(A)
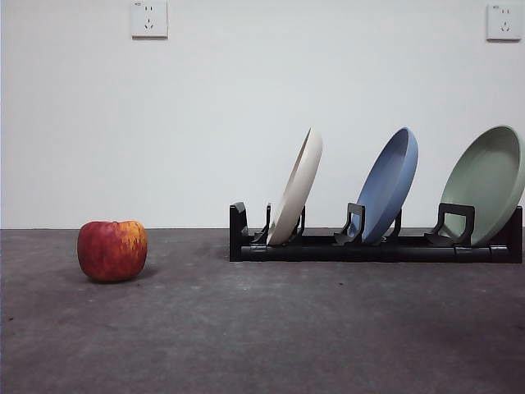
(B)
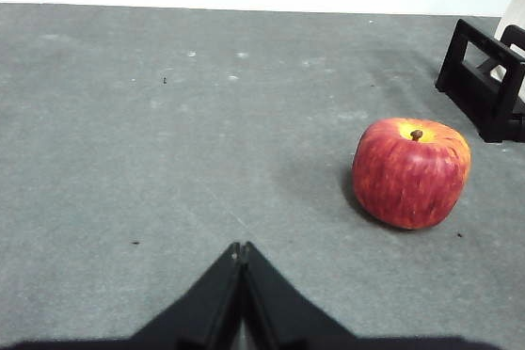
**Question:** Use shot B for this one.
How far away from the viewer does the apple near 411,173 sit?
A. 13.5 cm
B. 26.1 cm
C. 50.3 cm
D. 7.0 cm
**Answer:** B.

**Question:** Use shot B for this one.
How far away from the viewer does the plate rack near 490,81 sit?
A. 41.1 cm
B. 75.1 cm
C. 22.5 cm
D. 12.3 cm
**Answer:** A.

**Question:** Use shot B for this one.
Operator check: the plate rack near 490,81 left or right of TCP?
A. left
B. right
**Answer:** B.

